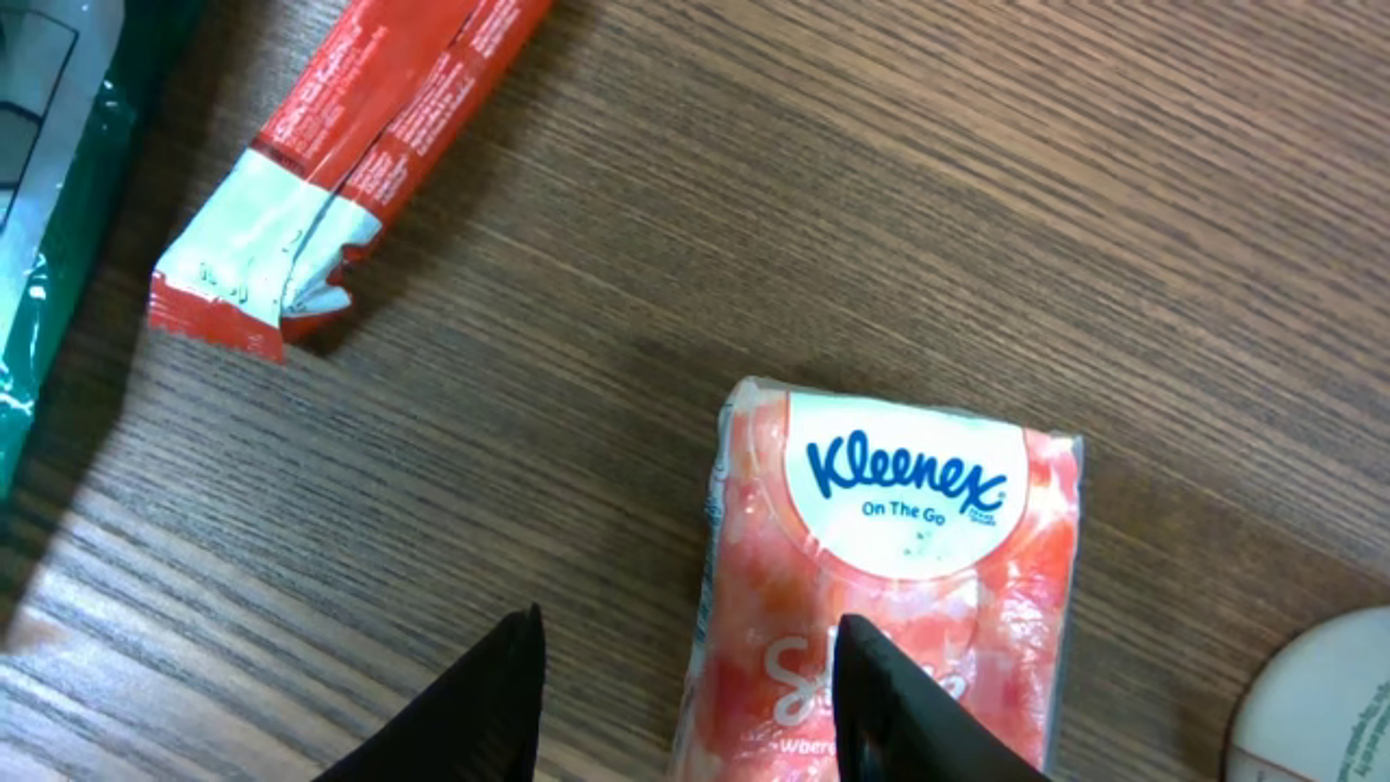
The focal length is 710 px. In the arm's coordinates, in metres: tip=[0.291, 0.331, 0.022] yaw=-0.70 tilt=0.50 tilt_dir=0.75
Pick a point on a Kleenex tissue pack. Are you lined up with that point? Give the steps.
Kleenex tissue pack: pixel (902, 587)
Where the gripper would land: (682, 630)
Gap right in the image ~ 0.031 m
Gap up in the image ~ 0.008 m
Image right, in the arm's axes = (cos(yaw), sin(yaw)) = (cos(-0.70), sin(-0.70)) = (0.765, -0.644)
Image up, in the arm's axes = (-sin(yaw), cos(yaw)) = (0.644, 0.765)
Move = gap right * image right + gap up * image up = 0.031 * (0.765, -0.644) + 0.008 * (0.644, 0.765) = (0.029, -0.014) m
Target = tip + move = (0.291, 0.331) + (0.029, -0.014) = (0.320, 0.317) m
Distance to move = sqrt(0.029**2 + (-0.014)**2) = 0.032 m
Lined up (within 0.02 m)? 0.032 >= 0.02, so no
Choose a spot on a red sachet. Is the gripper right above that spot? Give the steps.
Red sachet: pixel (350, 153)
Where the gripper would land: (682, 630)
Gap right in the image ~ -0.053 m
Gap up in the image ~ 0.074 m
Image right, in the arm's axes = (cos(yaw), sin(yaw)) = (cos(-0.70), sin(-0.70)) = (0.765, -0.644)
Image up, in the arm's axes = (-sin(yaw), cos(yaw)) = (0.644, 0.765)
Move = gap right * image right + gap up * image up = -0.053 * (0.765, -0.644) + 0.074 * (0.644, 0.765) = (0.007, 0.091) m
Target = tip + move = (0.291, 0.331) + (0.007, 0.091) = (0.298, 0.422) m
Distance to move = sqrt(0.007**2 + 0.091**2) = 0.091 m
Lined up (within 0.02 m)? 0.091 >= 0.02, so no
